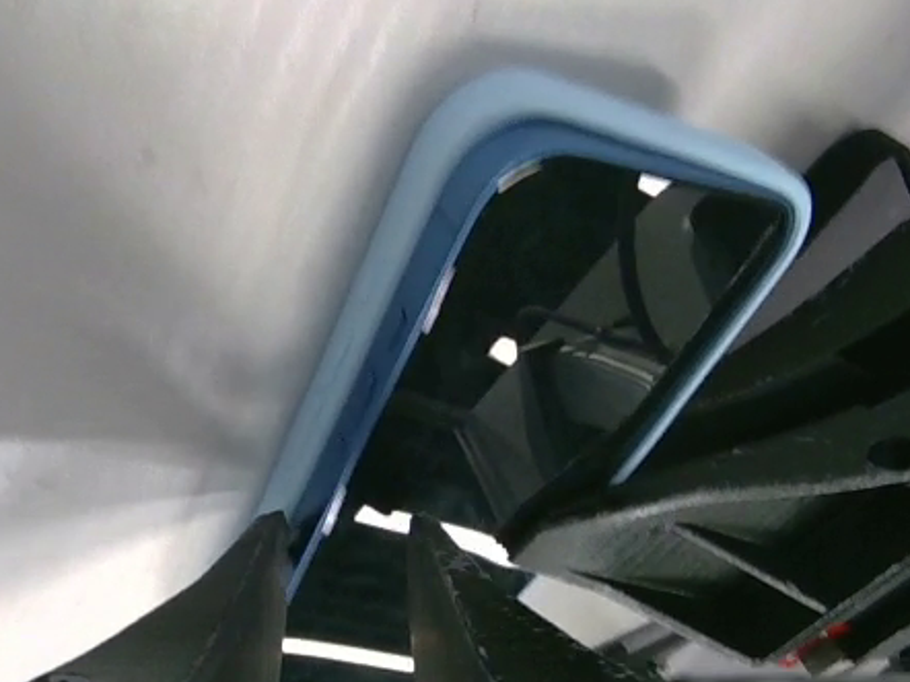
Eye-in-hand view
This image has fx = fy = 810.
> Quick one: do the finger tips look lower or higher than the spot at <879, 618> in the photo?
In the photo, the finger tips appear higher than the spot at <879, 618>.
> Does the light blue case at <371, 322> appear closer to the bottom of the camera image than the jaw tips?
No.
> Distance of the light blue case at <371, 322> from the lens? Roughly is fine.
13 centimeters from the camera.
